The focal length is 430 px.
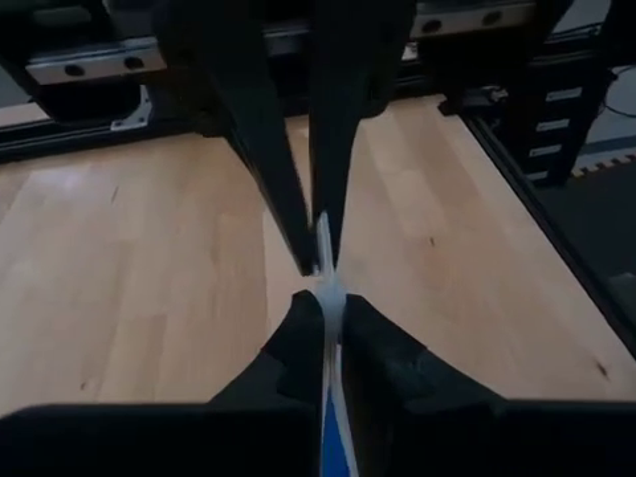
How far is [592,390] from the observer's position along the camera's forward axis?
287mm

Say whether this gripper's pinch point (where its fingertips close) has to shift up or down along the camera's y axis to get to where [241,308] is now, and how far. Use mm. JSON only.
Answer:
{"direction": "down", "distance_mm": 38}

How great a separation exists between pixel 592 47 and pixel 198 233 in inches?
21.75

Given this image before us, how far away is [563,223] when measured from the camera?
39.0cm

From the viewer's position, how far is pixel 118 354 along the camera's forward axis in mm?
331

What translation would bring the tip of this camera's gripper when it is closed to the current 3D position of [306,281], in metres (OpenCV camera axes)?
(-0.013, 0.017, 0.257)

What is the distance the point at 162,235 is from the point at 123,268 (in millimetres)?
50

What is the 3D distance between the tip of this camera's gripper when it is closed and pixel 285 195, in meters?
0.04

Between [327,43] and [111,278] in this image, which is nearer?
[327,43]

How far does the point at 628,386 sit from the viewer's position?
287 mm

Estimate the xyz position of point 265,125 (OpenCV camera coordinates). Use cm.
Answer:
(-1.5, -3.2, 12.1)

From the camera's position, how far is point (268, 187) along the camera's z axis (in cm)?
12.2

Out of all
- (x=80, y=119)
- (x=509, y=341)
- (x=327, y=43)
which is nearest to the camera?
(x=327, y=43)

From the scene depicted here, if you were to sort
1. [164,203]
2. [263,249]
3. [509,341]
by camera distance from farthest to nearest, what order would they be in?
[164,203] → [263,249] → [509,341]

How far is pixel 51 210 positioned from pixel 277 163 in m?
0.46

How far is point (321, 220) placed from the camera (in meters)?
0.12

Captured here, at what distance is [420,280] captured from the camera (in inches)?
14.20

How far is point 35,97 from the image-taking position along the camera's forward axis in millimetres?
140

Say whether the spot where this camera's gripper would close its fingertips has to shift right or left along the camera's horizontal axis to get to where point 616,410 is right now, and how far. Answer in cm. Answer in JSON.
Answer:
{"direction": "right", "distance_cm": 2.2}

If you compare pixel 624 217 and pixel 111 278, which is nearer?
pixel 111 278

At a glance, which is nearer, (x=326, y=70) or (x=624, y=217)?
(x=326, y=70)

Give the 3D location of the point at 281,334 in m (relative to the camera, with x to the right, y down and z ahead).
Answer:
(-0.007, 0.018, 0.081)

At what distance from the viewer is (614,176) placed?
157.4cm

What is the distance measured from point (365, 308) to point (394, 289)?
0.868 feet

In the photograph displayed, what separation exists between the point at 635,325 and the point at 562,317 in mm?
45

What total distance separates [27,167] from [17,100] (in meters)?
2.41

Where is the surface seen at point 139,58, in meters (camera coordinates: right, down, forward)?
(-0.059, -0.060, 0.139)
